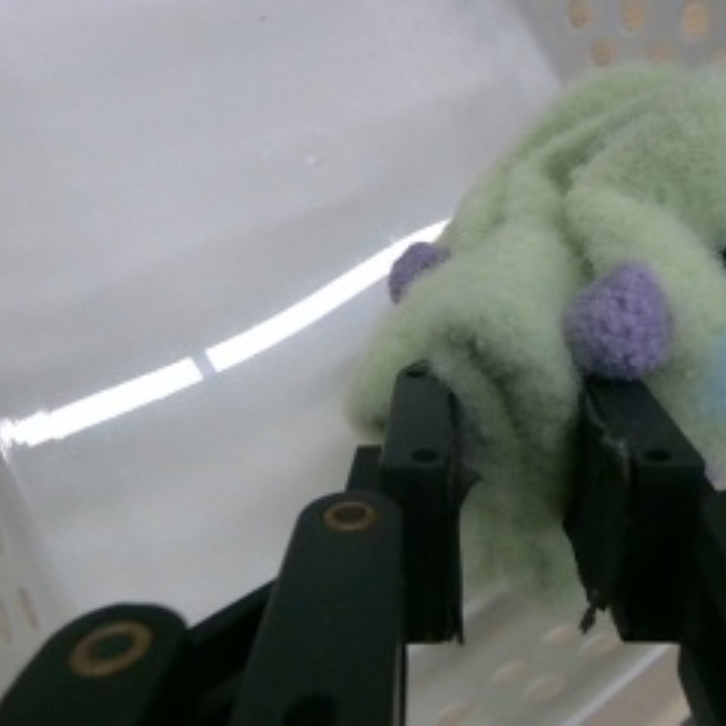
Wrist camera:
Operator: Where the small purple pompom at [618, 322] is the reference, is the basket at [131, 179] right or left of it in the photo?
Robot: left
Operator: To get the pale green fuzzy cloth at [670, 158] over to the basket at [131, 179], would it have to move closer to the camera or farther from the camera?
Robot: farther
Operator: Which horizontal direction does the pale green fuzzy cloth at [670, 158] take toward the basket at [131, 179] in this image, right or left?
Robot: left
Operator: quick depth q: does the small purple pompom need to go farther from the cam or closer to the cam to get to the basket at [131, 179]?
Robot: farther
Operator: Should the small purple pompom go down or up in the frame in order to reach the basket at [131, 179]?
Robot: up
